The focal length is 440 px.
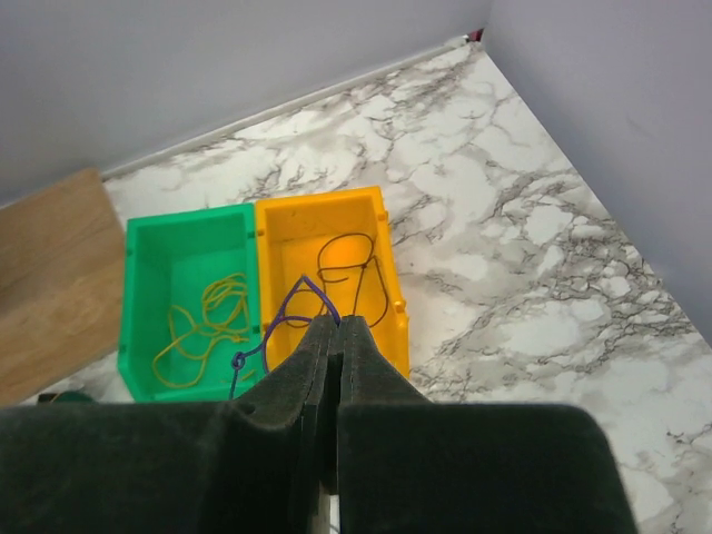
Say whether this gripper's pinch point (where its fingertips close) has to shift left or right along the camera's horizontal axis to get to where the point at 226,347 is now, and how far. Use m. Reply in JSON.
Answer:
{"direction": "left", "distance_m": 0.126}

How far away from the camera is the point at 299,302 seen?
0.443 meters

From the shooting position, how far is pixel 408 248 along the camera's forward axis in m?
0.474

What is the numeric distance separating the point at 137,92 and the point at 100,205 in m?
0.132

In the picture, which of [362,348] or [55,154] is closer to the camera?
[362,348]

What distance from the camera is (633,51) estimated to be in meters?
0.402

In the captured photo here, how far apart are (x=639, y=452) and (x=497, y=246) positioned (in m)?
0.232

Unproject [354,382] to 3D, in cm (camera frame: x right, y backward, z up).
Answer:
(-0.1, -8.8, -2.3)

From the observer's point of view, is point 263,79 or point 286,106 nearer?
point 263,79

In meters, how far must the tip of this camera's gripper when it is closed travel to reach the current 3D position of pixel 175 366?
0.339

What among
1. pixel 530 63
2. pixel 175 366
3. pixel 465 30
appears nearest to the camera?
pixel 175 366

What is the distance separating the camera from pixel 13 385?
1.380 feet

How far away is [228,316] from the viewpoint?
1.464 feet

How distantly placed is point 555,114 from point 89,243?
0.562 metres

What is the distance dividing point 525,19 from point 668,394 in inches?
17.37

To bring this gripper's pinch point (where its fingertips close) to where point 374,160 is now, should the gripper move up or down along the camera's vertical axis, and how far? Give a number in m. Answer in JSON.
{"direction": "up", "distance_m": 0.148}

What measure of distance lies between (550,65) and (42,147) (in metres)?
0.583

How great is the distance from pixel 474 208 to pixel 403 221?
0.082 m

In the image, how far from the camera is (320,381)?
8.8 centimetres

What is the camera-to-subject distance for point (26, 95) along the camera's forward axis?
16.49 inches

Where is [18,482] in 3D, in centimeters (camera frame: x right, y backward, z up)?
(-2.4, -3.0, -1.5)

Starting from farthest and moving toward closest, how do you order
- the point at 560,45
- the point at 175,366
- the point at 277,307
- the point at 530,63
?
the point at 530,63 > the point at 560,45 > the point at 175,366 > the point at 277,307

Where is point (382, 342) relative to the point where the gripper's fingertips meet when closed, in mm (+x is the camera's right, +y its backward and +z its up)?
(29, -275, -51)

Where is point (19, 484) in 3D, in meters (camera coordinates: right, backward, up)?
(-0.024, -0.030, -0.015)

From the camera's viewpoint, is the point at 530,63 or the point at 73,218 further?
the point at 530,63

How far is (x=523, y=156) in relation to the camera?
1.684ft

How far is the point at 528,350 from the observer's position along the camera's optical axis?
43.0cm
